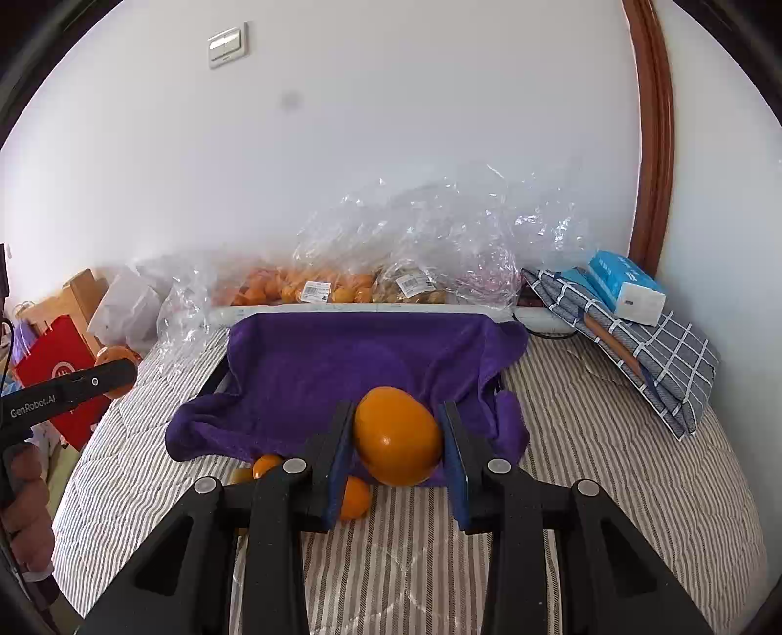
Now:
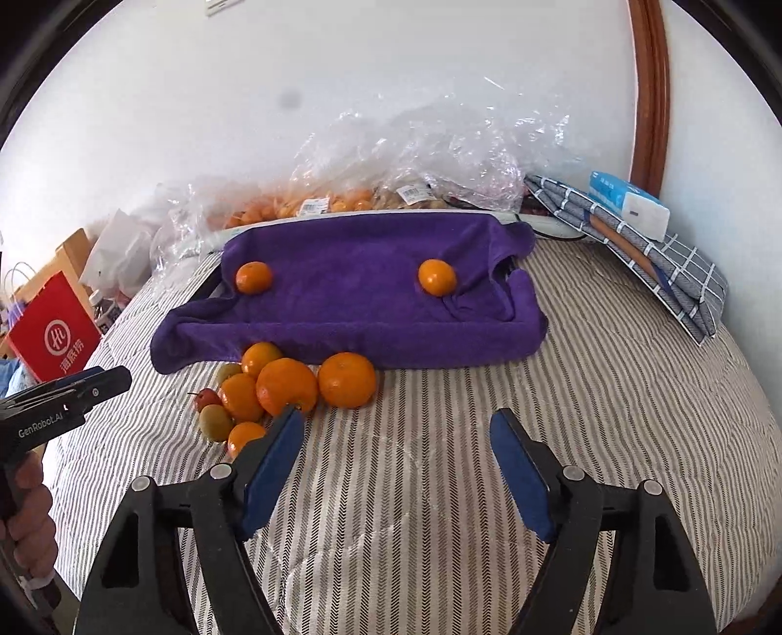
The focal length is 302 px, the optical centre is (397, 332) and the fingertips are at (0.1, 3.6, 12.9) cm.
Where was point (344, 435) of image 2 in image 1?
[343, 541]
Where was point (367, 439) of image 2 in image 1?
[362, 546]
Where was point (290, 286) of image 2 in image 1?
[293, 385]
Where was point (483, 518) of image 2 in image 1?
[451, 608]
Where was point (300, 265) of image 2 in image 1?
[303, 361]
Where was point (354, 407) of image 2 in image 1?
[351, 518]
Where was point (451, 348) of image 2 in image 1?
[438, 465]
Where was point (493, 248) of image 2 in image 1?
[486, 359]
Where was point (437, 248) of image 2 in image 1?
[431, 353]
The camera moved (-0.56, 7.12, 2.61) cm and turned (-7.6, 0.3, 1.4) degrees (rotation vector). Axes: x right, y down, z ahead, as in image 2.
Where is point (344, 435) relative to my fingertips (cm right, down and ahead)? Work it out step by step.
Same point in image 1: (343, 541)
Lens distortion: too large to triangulate
Depth: about 18.7 cm
Right of the camera: about -3.4 cm
Down from the camera: about 6.7 cm
Offset = (right, down, depth) - fingertips = (-3.4, 6.7, 18.7) - (0.1, 3.6, 12.9) = (-3.5, 3.1, 5.8) cm
Would closing now pinch that exact spot? no
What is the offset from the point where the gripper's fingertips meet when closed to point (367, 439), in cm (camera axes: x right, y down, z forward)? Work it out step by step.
Same point in image 1: (362, 546)
Lens distortion: too large to triangulate
Depth: about 18.4 cm
Right of the camera: about -1.9 cm
Down from the camera: about 6.9 cm
Offset = (right, down, depth) - fingertips = (-1.9, 6.9, 18.4) - (0.1, 3.6, 12.9) = (-2.0, 3.3, 5.5) cm
Would closing now pinch that exact spot? no
